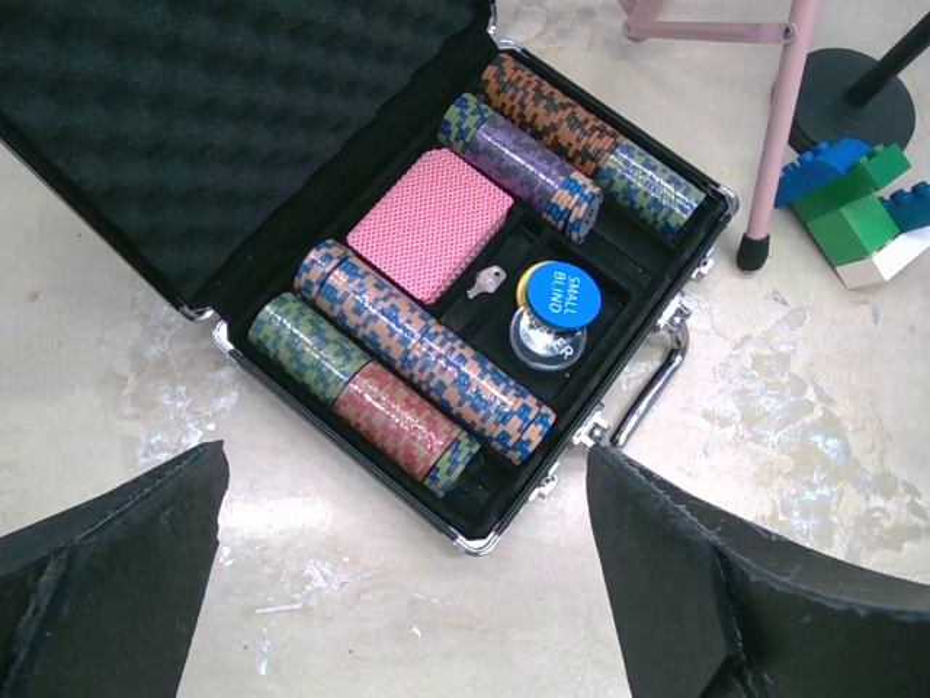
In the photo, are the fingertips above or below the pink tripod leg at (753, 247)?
The fingertips appear below the pink tripod leg at (753, 247) in the photo.
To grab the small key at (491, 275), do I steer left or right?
Should be right.
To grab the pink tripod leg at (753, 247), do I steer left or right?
Should be right.
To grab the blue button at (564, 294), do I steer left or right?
Should be right.
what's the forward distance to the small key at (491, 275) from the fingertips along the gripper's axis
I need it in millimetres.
241 mm ahead.
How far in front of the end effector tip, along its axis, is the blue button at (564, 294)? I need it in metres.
That'd be 0.219 m.
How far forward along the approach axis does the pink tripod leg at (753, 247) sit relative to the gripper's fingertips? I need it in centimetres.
Something like 26.0 cm.
